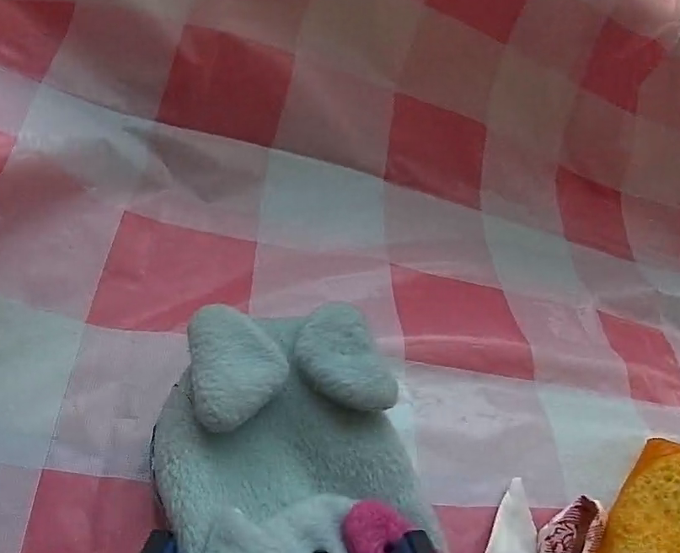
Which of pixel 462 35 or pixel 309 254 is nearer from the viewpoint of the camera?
pixel 309 254

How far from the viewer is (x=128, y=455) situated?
130 mm

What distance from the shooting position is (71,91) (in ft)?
0.653

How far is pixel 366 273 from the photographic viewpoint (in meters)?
0.215

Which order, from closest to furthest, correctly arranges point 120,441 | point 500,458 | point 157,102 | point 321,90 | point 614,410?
point 120,441
point 500,458
point 614,410
point 157,102
point 321,90

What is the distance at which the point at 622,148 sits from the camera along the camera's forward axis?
299 mm

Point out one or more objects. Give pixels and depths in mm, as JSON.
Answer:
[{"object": "red-and-white checked tablecloth", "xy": [42, 165], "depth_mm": 163}, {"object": "grey plush animal pouch", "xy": [286, 502], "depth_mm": 114}]

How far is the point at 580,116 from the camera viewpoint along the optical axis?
0.290m

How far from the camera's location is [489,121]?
28.1 cm

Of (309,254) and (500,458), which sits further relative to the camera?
(309,254)

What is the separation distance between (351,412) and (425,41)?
209mm

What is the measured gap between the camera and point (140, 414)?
0.141 m

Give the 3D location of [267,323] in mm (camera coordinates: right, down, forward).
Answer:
(-21, 14, 153)

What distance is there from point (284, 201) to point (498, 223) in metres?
0.115

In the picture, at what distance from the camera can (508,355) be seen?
19.9 cm

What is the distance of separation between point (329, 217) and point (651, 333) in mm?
180

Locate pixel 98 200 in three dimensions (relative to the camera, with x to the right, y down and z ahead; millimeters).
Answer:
(-92, -34, 187)

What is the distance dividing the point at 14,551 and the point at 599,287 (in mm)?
283
